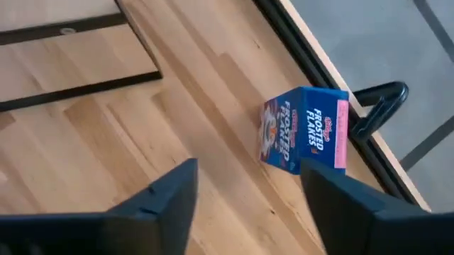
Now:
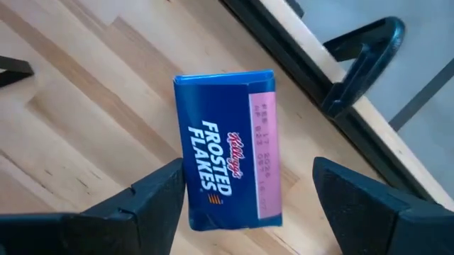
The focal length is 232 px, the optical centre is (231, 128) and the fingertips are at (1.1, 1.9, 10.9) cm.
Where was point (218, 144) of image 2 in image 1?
[320, 121]
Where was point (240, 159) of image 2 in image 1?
[329, 131]
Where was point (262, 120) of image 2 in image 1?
[342, 114]
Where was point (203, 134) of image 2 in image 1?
[313, 115]
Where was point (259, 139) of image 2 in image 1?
[339, 123]
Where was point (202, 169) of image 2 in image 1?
[310, 133]
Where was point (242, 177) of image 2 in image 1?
[329, 141]
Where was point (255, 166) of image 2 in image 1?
[336, 137]
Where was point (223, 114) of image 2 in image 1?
[324, 107]
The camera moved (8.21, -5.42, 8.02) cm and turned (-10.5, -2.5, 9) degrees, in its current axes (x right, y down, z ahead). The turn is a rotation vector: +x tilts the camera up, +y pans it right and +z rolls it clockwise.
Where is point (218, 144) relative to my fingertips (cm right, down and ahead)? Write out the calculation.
Same point in image 1: (320, 121)
Lens distortion: small
With the camera's turn undone = (320, 121) rotated by (10.5, 2.5, -9) degrees = (329, 62)
Disparity in x = 329 − 218 = 111 px
Pixels from centre = 329 − 231 = 98 px
Depth = (focal length × move right − pixels from centre × move ahead) / disparity = (232 × 8.21 − 98 × 8.02) / 111 = (1904.72 − 785.96) / 111 = 1118.76 / 111 = 10.1 cm
Right of the camera = (x − centre x) × depth / focal length = (218 − 231) × 10.1 / 232 = -0.6 cm
Down from the camera = (y − centre y) × depth / focal length = (144 − 128) × 10.1 / 232 = 0.7 cm
From the fingertips = (right, down, depth) − fingertips = (-0.6, 0.7, 10.1) − (1.1, 1.9, 10.9) = (-1.7, -1.2, -0.8) cm
Would the fingertips close on that exact spot? maybe
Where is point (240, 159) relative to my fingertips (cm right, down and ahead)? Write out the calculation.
Same point in image 1: (329, 131)
Lens distortion: small
With the camera's turn undone = (329, 131) rotated by (10.5, 2.5, -9) degrees = (339, 71)
Disparity in x = 339 − 240 = 99 px
Pixels from centre = 339 − 231 = 108 px
Depth = (focal length × move right − pixels from centre × move ahead) / disparity = (232 × 8.21 − 108 × 8.02) / 99 = (1904.72 − 866.16) / 99 = 1038.56 / 99 = 10.5 cm
Right of the camera = (x − centre x) × depth / focal length = (240 − 231) × 10.5 / 232 = 0.4 cm
Down from the camera = (y − centre y) × depth / focal length = (159 − 128) × 10.5 / 232 = 1.4 cm
From the fingertips = (right, down, depth) − fingertips = (0.4, 1.4, 10.5) − (1.1, 1.9, 10.9) = (-0.7, -0.5, -0.4) cm
Would the fingertips close on that exact spot? yes
